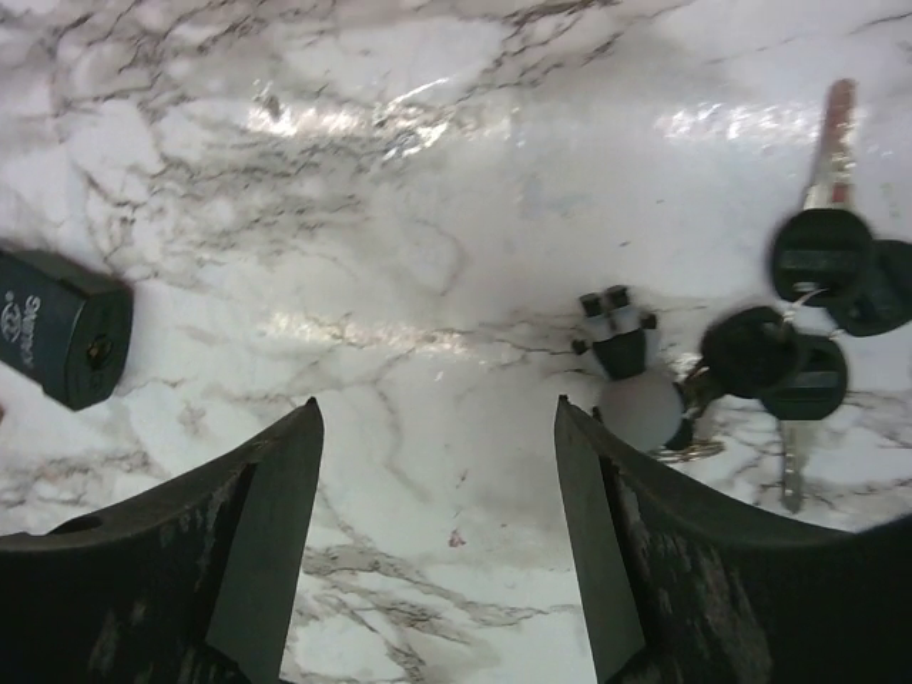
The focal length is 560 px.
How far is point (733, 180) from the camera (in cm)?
17.0
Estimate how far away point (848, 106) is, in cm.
15.7
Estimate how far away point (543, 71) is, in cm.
17.5
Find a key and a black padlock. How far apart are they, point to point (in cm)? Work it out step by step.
Key: at (821, 250), depth ≈ 16.1 cm
Black padlock: at (64, 314), depth ≈ 21.7 cm
Gap across the image ≈ 26.1 cm
Depth gap = 21.7 - 16.1 = 5.6 cm
Distance = √(gap across the image² + depth gap²) = √(26.1² + 5.6²) = 26.7 cm
